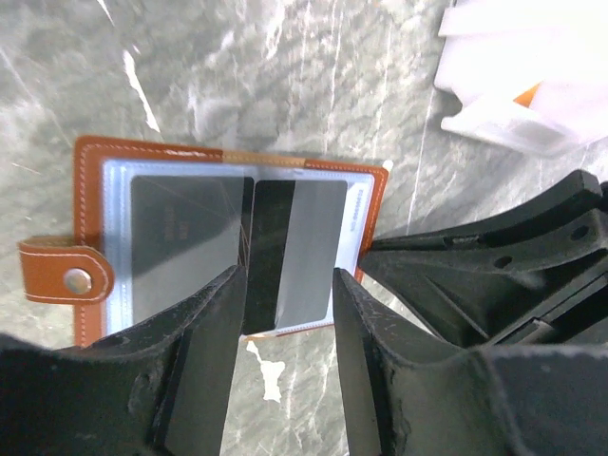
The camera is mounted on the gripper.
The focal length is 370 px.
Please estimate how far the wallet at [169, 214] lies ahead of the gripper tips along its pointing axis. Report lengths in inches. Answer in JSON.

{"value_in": 1.0}

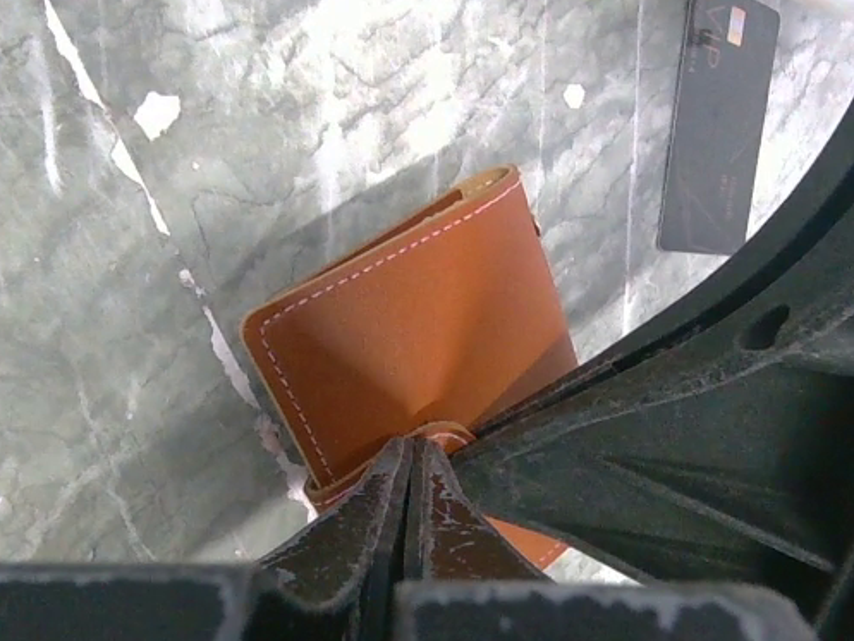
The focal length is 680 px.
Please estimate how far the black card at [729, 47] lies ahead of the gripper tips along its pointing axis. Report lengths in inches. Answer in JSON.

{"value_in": 5.7}

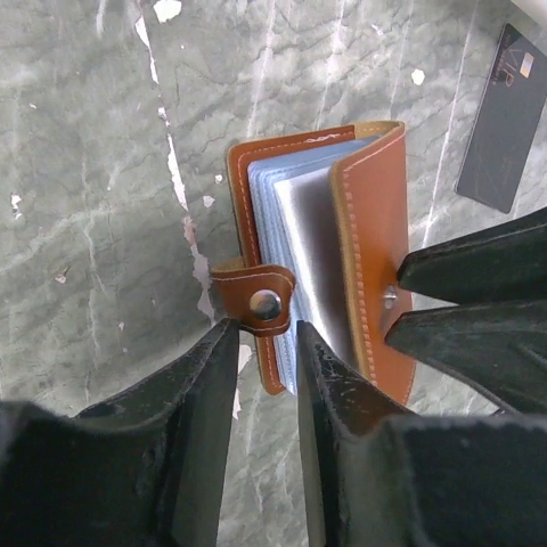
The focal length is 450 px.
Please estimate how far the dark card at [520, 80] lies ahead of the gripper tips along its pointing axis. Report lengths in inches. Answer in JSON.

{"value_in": 5.8}

